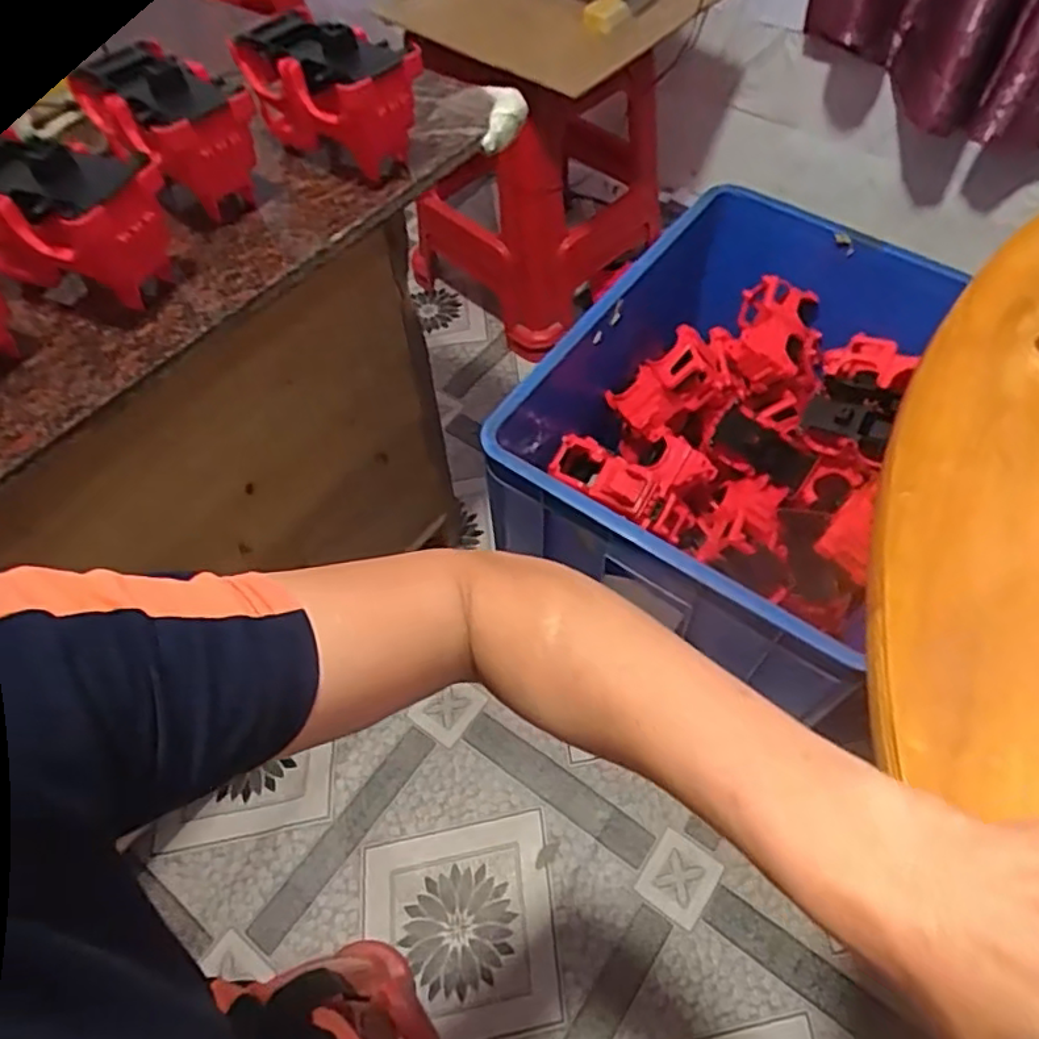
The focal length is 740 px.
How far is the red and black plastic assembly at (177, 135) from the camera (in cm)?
58.5
